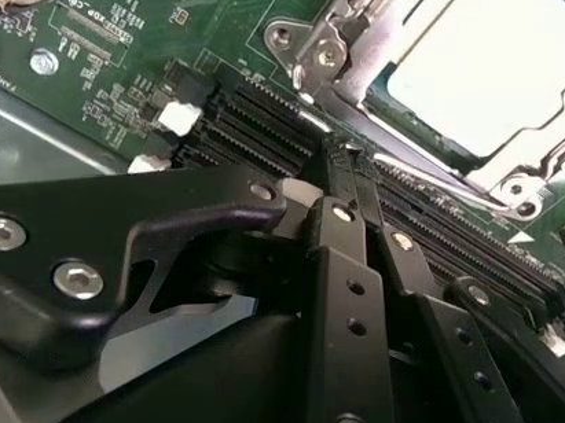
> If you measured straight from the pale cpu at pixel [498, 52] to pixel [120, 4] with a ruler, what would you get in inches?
3.9in
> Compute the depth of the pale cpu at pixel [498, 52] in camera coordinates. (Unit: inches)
5.3in
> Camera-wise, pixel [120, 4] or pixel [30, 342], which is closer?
pixel [30, 342]
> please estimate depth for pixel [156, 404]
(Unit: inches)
2.5in
